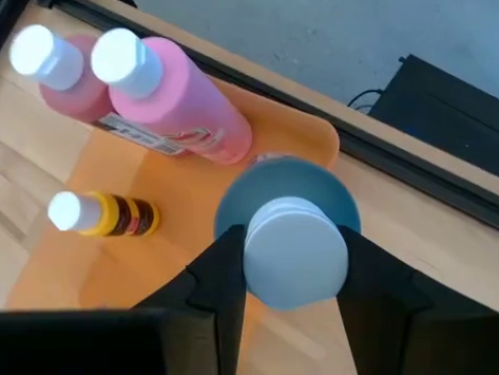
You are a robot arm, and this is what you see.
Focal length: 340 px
How far is the small yellow striped bottle located at (103, 213) from me, looking through this camera?
25.2 centimeters
I'm wondering whether the small yellow striped bottle located at (103, 213) is less wide than 2 centimeters. Write 1 for yes and 0 for no.
0
Report the depth value at the grey paint bottle located at (289, 238).
9.0 centimeters
